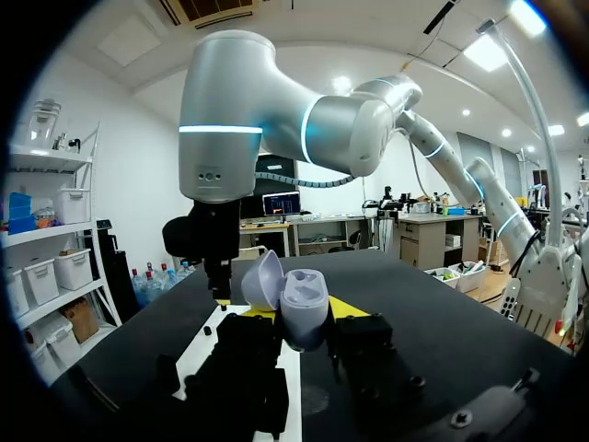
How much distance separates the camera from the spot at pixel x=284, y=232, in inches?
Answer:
88.6
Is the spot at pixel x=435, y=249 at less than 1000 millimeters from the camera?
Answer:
nope
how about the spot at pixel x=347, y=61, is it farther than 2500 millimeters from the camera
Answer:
nope
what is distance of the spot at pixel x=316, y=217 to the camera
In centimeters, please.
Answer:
250.4
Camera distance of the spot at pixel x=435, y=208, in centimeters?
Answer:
229.3
